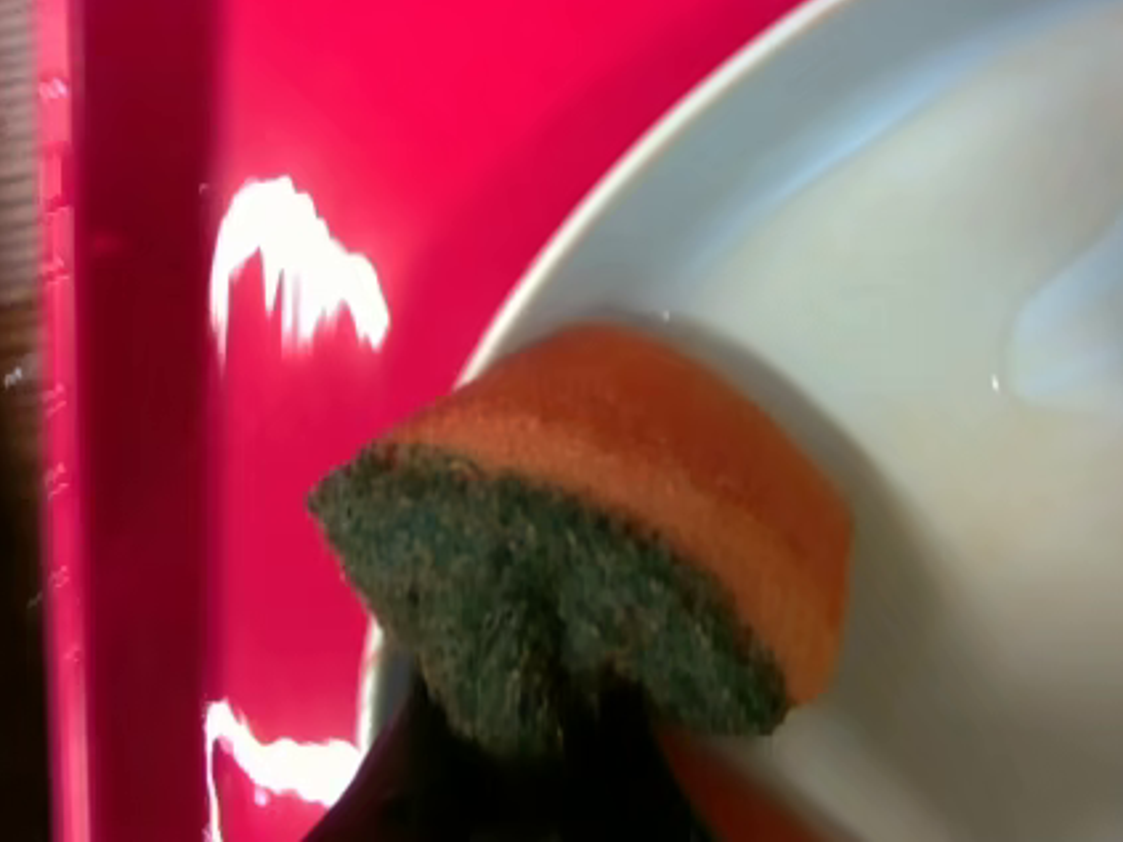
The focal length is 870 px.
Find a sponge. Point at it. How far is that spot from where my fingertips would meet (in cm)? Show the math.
Where the fingertips would meet: at (514, 671), depth ≈ 9.5 cm
Sponge: at (588, 527), depth ≈ 7.4 cm
Forward = object depth - fingertip depth = 7.4 - 9.5 = -2.1 cm
Right of the fingertips ≈ 0.7 cm
Down from the fingertips ≈ -2.0 cm
Distance = √(forward² + right² + down²) = √((-2.1)² + 0.7² + (-2.0)²) = 3.0 cm
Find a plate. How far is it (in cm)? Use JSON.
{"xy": [988, 216], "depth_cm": 8.0}
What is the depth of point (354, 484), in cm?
8.0
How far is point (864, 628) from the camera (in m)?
0.089
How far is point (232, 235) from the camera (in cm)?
10.6
